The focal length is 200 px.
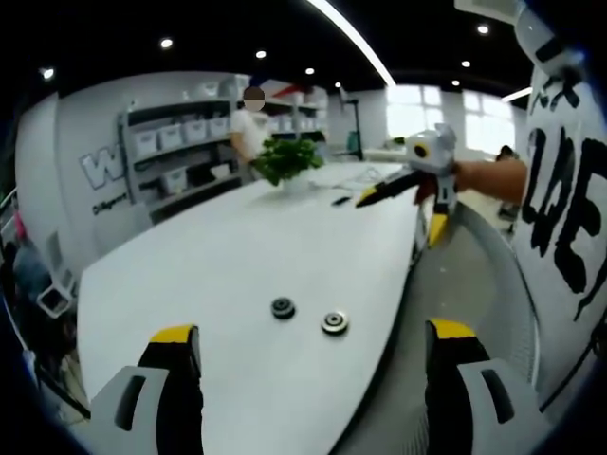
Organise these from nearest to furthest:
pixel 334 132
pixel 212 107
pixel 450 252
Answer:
pixel 450 252 < pixel 212 107 < pixel 334 132

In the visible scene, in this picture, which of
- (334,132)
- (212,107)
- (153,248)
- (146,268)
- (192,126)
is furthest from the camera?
(334,132)

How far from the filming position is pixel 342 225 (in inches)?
25.61

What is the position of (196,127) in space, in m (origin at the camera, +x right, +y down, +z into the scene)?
(-1.292, -1.204, 1.823)

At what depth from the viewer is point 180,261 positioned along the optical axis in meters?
0.541

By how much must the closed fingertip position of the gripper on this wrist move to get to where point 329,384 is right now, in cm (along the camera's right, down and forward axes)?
(2.4, 14.7, 10.0)

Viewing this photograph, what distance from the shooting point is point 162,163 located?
199.1 cm

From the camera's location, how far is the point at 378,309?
328mm

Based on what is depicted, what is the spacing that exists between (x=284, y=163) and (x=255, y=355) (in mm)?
833

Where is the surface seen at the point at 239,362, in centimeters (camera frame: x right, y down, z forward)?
(-10.8, 20.1, 25.1)

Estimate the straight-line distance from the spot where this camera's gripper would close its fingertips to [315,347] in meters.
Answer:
0.198

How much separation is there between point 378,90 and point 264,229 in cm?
504.8

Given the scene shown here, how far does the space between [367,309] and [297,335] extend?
5.16 inches

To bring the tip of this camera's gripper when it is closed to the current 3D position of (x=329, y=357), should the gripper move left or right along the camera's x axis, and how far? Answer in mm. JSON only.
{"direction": "right", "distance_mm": 26}

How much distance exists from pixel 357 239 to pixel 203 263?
44.5 centimetres

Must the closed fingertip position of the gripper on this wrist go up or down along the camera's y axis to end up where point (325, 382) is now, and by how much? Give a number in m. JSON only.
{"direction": "down", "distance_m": 0.145}

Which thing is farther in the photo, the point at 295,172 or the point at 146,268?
the point at 295,172

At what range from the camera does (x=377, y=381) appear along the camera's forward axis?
208 millimetres

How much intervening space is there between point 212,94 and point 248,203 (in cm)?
207.3

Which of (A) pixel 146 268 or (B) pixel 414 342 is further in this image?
(A) pixel 146 268

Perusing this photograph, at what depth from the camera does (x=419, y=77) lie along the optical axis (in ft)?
10.424

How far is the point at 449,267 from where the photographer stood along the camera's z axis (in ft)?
0.900

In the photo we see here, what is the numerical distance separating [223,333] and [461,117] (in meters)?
5.350

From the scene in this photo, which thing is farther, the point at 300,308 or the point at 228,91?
the point at 228,91

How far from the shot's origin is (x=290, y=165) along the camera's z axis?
919 millimetres

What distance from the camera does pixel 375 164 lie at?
5.711 ft

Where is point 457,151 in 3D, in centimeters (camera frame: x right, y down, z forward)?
(340.2, -186.9, 343.9)
